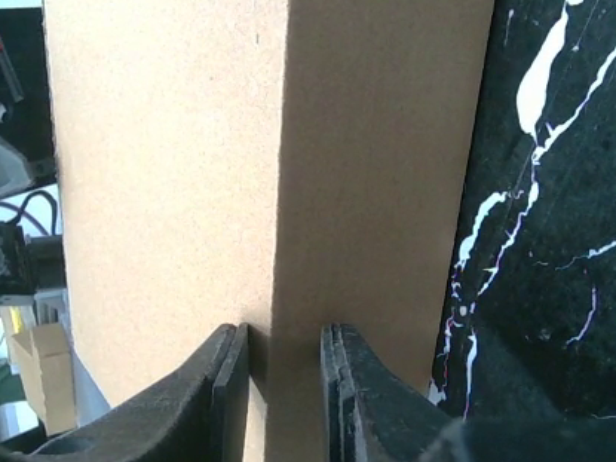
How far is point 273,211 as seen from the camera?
0.421 ft

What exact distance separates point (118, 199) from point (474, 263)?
0.448 feet

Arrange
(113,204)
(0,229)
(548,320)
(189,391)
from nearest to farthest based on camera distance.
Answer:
(189,391), (548,320), (113,204), (0,229)

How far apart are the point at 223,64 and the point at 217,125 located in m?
0.01

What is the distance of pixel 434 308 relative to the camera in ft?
0.55

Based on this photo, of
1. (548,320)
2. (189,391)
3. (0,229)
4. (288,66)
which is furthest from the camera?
(0,229)

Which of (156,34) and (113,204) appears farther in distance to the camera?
(113,204)

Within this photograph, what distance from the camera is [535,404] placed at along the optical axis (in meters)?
0.15

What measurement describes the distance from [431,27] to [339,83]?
0.03 metres

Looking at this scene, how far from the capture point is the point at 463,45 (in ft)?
0.47

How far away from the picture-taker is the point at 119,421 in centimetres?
8.1

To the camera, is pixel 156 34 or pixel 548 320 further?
pixel 156 34

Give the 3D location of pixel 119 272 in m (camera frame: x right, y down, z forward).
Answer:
(-0.075, 0.017, 0.234)

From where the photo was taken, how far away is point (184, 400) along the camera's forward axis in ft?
0.29

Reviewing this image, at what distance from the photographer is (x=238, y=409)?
12.5 centimetres

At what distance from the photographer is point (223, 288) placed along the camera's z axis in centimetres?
15.4

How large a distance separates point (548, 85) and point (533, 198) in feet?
0.09

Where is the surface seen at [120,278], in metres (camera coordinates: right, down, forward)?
(-0.074, 0.019, 0.233)

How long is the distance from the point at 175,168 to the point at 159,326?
0.06m

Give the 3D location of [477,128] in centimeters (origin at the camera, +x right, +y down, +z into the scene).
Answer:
(4.5, -2.7, 15.5)

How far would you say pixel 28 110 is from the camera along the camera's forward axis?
1.145ft

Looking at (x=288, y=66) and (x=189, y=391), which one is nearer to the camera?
(x=189, y=391)

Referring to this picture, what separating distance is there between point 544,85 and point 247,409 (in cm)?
10.5
